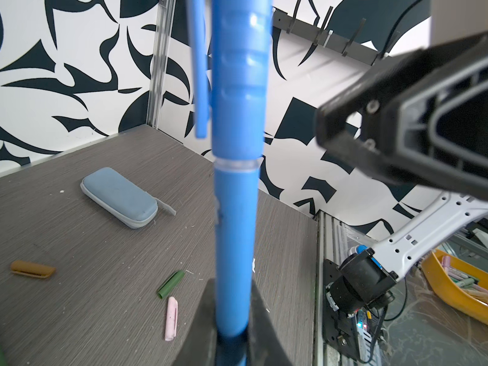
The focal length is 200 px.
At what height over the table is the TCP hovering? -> 11.8 inches
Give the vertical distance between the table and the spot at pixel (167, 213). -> 0.0 inches
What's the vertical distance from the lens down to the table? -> 15.4 inches
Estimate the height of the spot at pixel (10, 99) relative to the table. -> 5.1 inches
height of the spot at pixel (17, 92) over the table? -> 5.6 inches
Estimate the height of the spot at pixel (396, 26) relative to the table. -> 19.9 inches
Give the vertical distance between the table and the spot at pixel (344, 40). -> 17.7 inches
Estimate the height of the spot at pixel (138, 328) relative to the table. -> 0.0 inches
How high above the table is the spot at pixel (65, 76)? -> 6.6 inches
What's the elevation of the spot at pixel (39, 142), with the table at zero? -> 0.9 inches
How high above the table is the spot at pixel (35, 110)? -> 3.9 inches
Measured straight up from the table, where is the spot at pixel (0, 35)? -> 9.5 inches
